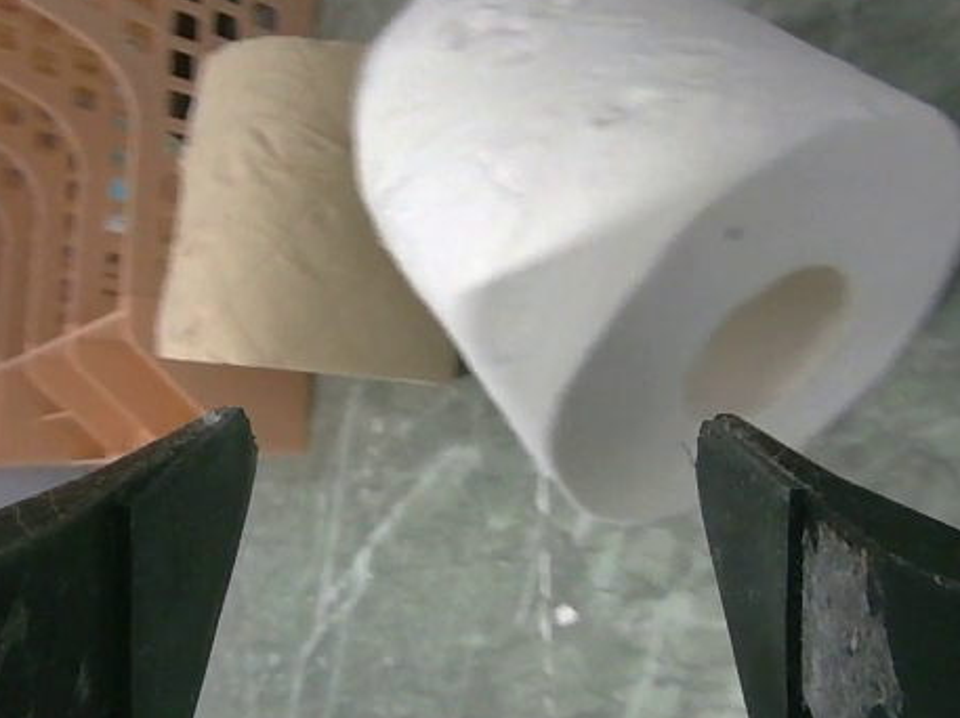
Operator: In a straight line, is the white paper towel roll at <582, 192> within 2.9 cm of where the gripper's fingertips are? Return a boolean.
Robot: False
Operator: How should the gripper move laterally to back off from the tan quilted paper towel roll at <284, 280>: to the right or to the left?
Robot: Right.
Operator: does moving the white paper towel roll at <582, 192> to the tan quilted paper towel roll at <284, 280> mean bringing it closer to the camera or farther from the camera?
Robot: Farther.
